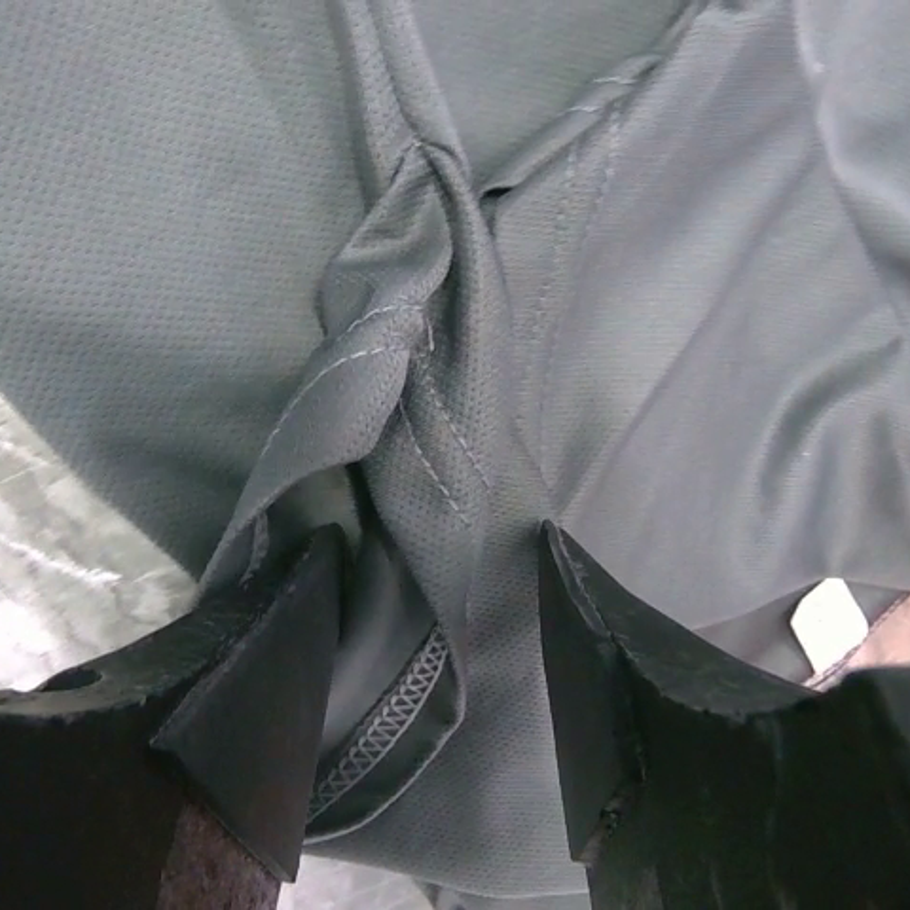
### Along the direction of approach, how far does the small white neck tag located at column 831, row 626 lie ahead of the tips? No need to be exact.
1 inch

### What's the distance between the gripper's fingertips and the grey cloth located at column 662, row 275? No need to be exact.
3 inches

### Exercise: find the lateral displacement from the fingertips to the small white neck tag located at column 831, row 626. No need to be exact.
right by 5 inches

